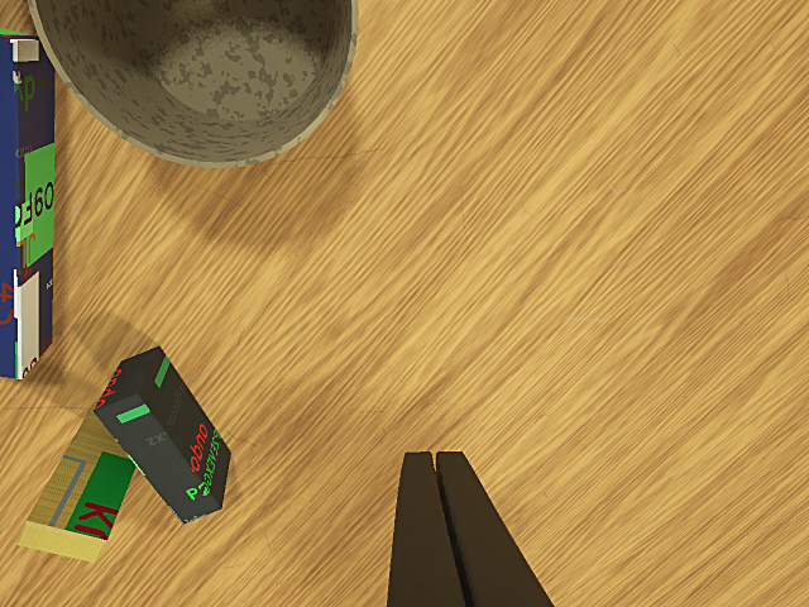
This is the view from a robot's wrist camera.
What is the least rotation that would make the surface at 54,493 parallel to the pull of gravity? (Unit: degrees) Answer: roughly 0 deg
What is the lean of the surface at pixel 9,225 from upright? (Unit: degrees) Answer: roughly 89 deg
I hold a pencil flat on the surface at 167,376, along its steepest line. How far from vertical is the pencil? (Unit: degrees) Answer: roughly 0 deg
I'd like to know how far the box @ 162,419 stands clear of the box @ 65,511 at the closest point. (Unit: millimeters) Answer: roughly 4 mm
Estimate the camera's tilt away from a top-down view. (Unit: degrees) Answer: roughly 27 deg
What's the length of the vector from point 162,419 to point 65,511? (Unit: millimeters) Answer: roughly 41 mm
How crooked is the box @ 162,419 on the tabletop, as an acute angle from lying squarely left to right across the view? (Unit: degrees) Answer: roughly 70 deg
